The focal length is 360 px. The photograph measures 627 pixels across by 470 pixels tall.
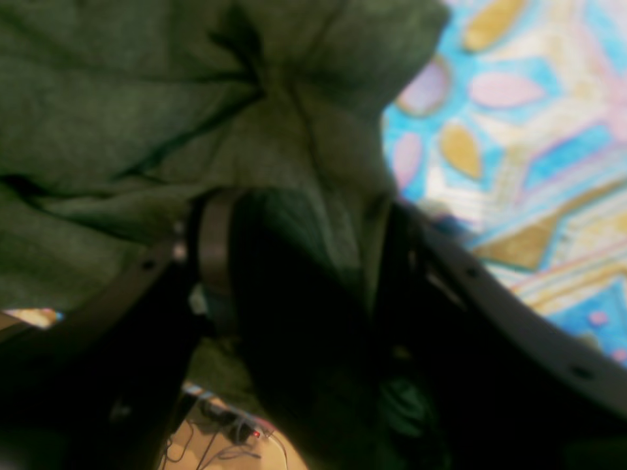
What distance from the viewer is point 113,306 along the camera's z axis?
0.068 meters

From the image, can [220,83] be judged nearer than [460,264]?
No

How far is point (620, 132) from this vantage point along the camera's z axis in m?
0.086

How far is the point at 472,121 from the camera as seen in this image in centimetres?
9.5

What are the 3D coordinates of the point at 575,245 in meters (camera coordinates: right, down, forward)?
(0.070, 0.003, 0.097)

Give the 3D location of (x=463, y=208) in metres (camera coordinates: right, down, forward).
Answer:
(0.043, -0.008, 0.103)

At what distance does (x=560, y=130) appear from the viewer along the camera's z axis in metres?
0.089

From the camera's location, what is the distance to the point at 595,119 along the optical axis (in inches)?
3.39

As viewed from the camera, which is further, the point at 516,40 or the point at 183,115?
the point at 183,115

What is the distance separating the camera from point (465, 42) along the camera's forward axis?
0.091m

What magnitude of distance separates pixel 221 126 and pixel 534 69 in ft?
0.276

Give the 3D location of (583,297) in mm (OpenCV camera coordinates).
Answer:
(75, 17, 100)

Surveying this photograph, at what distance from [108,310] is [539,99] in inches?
4.25

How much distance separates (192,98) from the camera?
10.6 centimetres

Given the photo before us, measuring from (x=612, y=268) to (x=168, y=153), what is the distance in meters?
0.132

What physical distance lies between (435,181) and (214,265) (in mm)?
64

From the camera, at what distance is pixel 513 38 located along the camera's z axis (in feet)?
0.284

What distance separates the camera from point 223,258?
0.085 metres

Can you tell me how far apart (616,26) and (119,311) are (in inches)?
4.73

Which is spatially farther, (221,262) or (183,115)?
(183,115)
